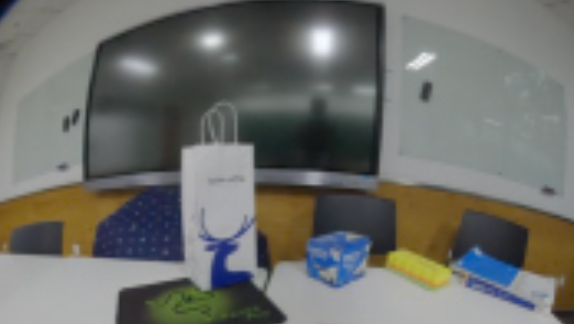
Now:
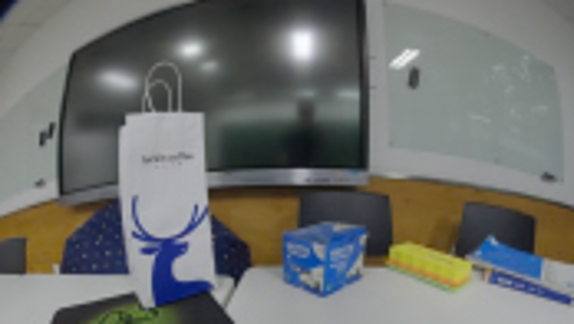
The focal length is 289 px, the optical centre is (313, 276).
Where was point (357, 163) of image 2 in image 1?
[369, 169]
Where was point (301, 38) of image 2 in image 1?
[322, 47]
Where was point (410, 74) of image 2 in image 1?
[424, 87]
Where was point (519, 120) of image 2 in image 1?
[524, 135]
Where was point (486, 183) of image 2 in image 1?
[487, 193]
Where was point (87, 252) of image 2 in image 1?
[122, 238]
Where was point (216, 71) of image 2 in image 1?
[243, 75]
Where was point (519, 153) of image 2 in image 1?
[521, 166]
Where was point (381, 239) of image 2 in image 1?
[385, 240]
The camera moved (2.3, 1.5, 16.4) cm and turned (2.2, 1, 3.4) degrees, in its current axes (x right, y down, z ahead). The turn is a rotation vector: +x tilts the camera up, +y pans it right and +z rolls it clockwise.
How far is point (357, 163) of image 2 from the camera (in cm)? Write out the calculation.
In image 1: (369, 169)
Lens distortion: too large to triangulate
Depth by eye ≈ 131.2 cm
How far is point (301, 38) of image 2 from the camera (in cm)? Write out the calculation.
In image 1: (322, 47)
Lens distortion: too large to triangulate
Depth by eye ≈ 102.5 cm
